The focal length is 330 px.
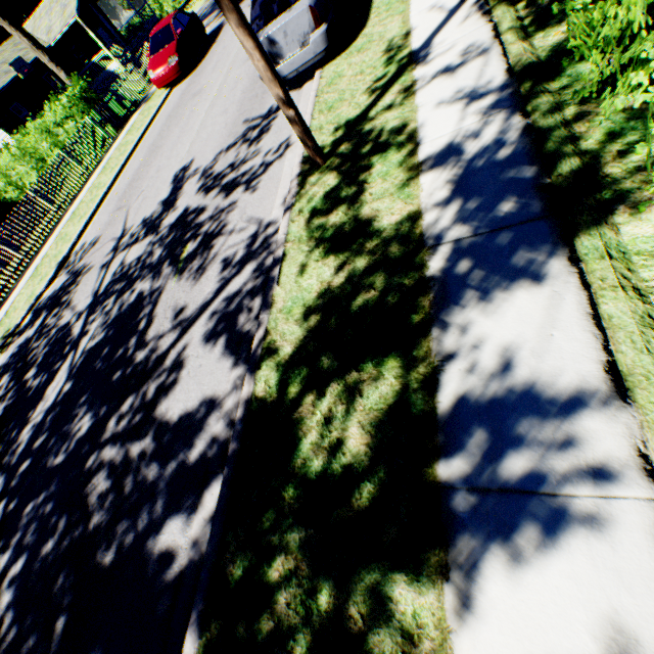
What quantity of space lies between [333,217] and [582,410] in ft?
11.2

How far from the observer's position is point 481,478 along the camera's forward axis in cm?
222

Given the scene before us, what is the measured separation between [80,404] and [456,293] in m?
6.13

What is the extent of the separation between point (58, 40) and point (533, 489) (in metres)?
46.9

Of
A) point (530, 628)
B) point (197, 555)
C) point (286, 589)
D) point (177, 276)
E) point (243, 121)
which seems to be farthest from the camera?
point (243, 121)

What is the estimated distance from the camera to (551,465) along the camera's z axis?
6.80 ft

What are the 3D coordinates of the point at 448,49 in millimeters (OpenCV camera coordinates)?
(1849, -4236, 4992)

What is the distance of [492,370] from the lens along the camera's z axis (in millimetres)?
2512

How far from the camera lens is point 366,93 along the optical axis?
559 centimetres

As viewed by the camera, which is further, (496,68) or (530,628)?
(496,68)

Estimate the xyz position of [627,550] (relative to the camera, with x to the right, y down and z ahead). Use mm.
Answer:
(1612, 1196, 1752)

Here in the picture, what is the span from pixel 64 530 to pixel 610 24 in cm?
772

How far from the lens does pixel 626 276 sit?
2.40m

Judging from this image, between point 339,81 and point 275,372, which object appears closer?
point 275,372

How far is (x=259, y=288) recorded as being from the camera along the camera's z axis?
183 inches

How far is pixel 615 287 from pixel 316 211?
3.48 meters

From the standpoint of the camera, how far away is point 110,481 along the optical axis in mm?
4211

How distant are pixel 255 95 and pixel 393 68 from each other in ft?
15.8

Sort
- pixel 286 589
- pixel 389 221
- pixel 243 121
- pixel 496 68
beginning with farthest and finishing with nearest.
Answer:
1. pixel 243 121
2. pixel 496 68
3. pixel 389 221
4. pixel 286 589

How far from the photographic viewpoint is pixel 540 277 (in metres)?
2.67

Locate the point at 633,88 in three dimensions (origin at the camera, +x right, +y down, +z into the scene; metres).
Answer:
(2.47, -1.93, 2.64)

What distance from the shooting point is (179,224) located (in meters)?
7.14
